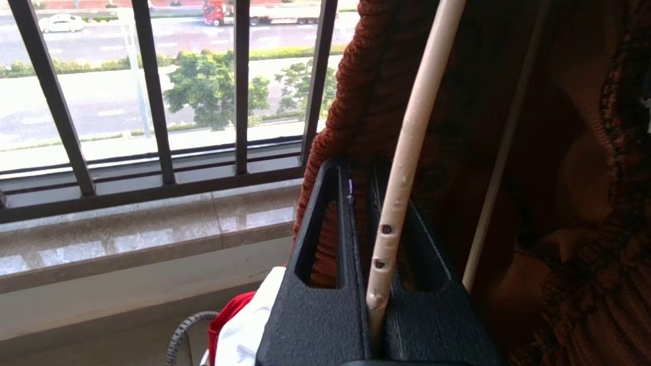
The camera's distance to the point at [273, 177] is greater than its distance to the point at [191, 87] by 13 cm.
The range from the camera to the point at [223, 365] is 51 cm.
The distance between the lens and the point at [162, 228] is 79 cm.
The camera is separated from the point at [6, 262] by 69 cm.
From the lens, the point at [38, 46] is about 58 cm away.
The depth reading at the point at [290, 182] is 90 cm.
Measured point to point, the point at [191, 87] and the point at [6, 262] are 43 cm apart.
